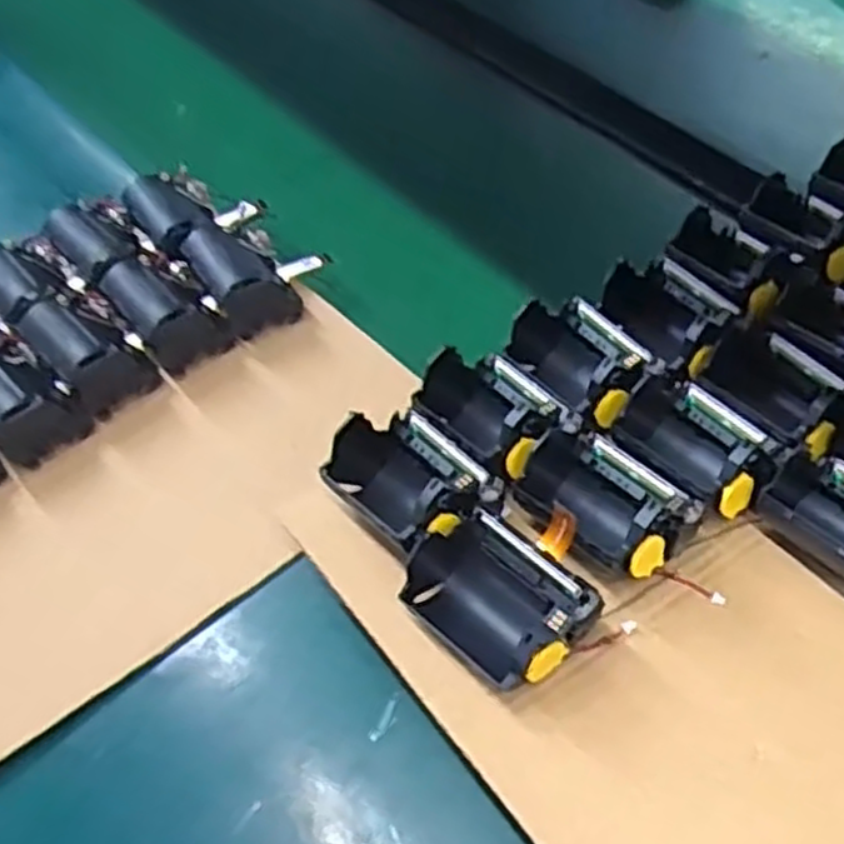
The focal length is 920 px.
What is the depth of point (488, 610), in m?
0.36
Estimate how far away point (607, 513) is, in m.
0.39
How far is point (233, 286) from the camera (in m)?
0.54
